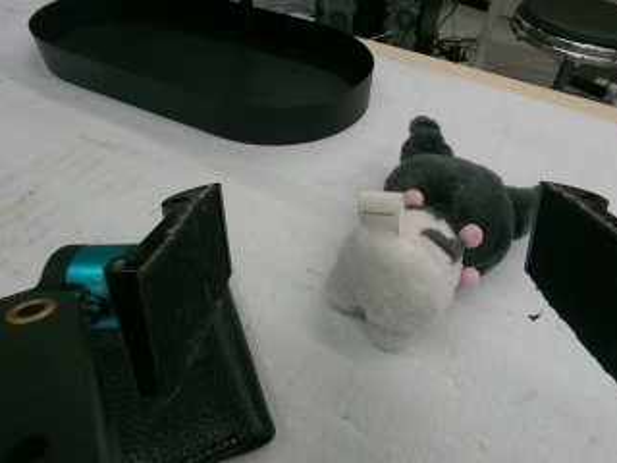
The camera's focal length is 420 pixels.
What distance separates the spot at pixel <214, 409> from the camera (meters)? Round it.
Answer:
Close to 0.16 m.
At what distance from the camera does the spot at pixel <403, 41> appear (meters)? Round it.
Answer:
Maybe 1.62 m.
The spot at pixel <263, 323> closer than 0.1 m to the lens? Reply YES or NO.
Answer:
NO
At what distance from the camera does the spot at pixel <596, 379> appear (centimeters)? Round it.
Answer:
Depth: 17 cm.
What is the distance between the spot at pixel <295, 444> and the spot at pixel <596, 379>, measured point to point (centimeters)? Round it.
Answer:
It comes to 13 cm.
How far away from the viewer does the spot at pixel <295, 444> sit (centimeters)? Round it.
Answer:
It's about 16 cm away.
